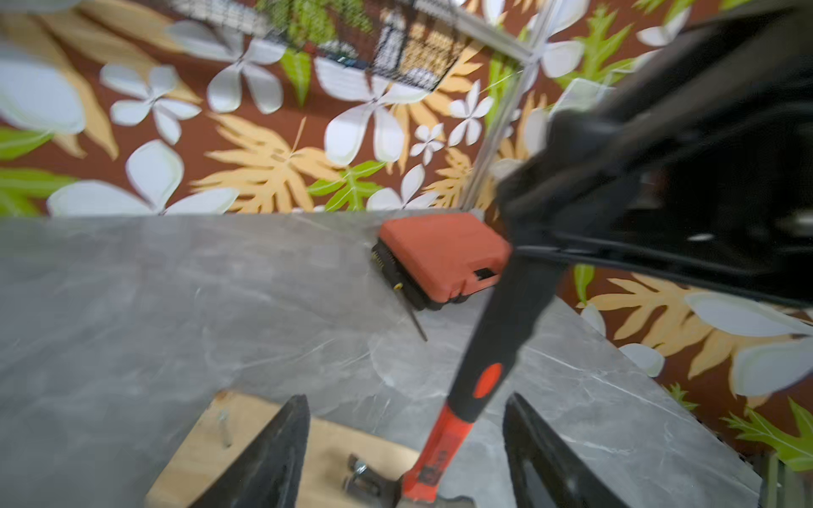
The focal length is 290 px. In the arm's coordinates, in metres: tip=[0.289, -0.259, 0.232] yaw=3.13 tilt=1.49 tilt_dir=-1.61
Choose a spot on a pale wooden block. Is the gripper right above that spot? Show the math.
Pale wooden block: at (201, 459)
Going straight down, the gripper lands: below the picture
Offset right in the picture ≈ -0.101 m
Offset up in the picture ≈ 0.051 m
Picture right, in the arm's axes = (cos(yaw), sin(yaw)) = (cos(3.13), sin(3.13)) = (-1.000, 0.012)
Picture up, in the arm's axes = (-sin(yaw), cos(yaw)) = (-0.012, -1.000)
Move = offset right × picture right + offset up × picture up = -0.101 × (-1.000, 0.012) + 0.051 × (-0.012, -1.000) = (0.100, -0.052) m
New position = tip + move = (0.289, -0.259) + (0.100, -0.052) = (0.389, -0.311) m
Length of the move = √(0.100² + (-0.052)²) = 0.113 m
Lined up (within 0.02 m)? 0.113 ≥ 0.02, so no
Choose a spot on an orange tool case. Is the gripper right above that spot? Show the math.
Orange tool case: at (441, 255)
Going straight down, the gripper lands: below the picture
Offset right in the picture ≈ 0.118 m
Offset up in the picture ≈ 0.372 m
Picture right, in the arm's axes = (cos(yaw), sin(yaw)) = (cos(3.13), sin(3.13)) = (-1.000, 0.012)
Picture up, in the arm's axes = (-sin(yaw), cos(yaw)) = (-0.012, -1.000)
Move = offset right × picture right + offset up × picture up = 0.118 × (-1.000, 0.012) + 0.372 × (-0.012, -1.000) = (-0.122, -0.371) m
New position = tip + move = (0.289, -0.259) + (-0.122, -0.371) = (0.167, -0.630) m
Length of the move = √((-0.122)² + (-0.371)²) = 0.391 m
Lined up (within 0.02 m)? 0.391 ≥ 0.02, so no
